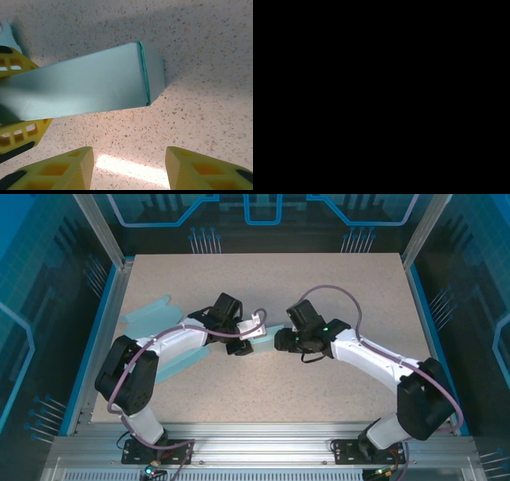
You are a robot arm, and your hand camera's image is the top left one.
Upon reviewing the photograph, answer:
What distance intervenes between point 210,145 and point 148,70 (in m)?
0.131

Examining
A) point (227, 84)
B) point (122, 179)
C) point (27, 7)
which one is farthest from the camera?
point (27, 7)

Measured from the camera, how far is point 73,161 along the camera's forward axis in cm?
7.1

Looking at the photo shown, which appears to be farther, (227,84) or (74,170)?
(227,84)

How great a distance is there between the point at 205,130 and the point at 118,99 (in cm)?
12.7

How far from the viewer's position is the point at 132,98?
0.097 metres

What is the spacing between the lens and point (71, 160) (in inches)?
2.82

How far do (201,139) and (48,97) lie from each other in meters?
0.166

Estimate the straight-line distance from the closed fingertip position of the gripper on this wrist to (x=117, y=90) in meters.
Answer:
0.040

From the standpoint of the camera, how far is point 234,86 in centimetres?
16.7

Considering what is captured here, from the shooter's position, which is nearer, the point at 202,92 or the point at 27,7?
the point at 202,92

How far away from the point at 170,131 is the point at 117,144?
0.075 m

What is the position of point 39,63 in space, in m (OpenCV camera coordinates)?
(-0.152, -0.057, 0.267)

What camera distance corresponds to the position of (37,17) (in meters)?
0.269

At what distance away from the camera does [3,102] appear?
0.448 feet

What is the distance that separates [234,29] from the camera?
167 mm

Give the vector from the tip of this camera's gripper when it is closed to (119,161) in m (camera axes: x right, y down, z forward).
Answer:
(-0.012, 0.055, 0.120)

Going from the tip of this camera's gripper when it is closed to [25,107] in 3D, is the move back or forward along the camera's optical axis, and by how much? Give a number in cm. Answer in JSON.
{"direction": "forward", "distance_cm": 3.7}

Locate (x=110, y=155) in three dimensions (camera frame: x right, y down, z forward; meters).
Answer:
(-0.023, 0.084, 0.218)

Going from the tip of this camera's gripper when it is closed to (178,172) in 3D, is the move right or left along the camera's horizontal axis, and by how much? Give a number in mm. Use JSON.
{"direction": "right", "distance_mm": 22}

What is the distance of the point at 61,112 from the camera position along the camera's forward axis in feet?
0.389

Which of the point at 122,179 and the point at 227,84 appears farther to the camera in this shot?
the point at 122,179

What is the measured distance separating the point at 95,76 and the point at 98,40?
5.60 inches

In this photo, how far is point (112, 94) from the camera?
3.99 inches

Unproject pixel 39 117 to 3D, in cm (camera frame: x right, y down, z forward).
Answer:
(-7.3, 1.8, 12.7)

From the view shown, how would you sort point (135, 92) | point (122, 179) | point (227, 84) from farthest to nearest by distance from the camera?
point (122, 179)
point (227, 84)
point (135, 92)

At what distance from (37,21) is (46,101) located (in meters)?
0.222
